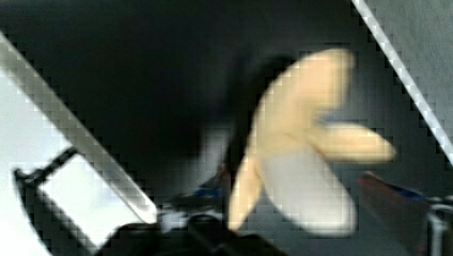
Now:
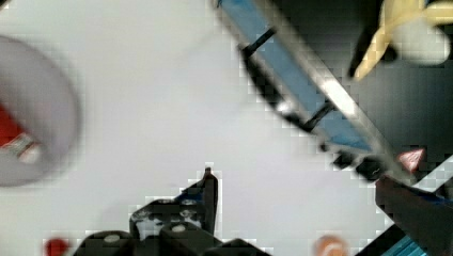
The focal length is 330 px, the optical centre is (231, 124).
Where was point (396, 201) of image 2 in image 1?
on the gripper
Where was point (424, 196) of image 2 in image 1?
on the gripper
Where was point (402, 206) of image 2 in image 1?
on the gripper
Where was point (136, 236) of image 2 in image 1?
on the gripper
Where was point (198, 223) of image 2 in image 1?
on the gripper
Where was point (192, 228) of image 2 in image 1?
on the gripper
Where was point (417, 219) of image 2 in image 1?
on the gripper
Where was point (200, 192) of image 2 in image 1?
on the gripper
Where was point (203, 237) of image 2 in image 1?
on the gripper
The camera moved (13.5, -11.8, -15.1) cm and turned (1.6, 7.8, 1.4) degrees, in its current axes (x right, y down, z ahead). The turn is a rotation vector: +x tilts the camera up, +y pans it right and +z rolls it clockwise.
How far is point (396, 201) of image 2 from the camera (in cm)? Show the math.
In image 1: it moves with the camera, so can't triangulate
Depth ~ 15.1 cm
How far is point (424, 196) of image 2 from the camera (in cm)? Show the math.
In image 1: it moves with the camera, so can't triangulate
Depth ~ 13.3 cm
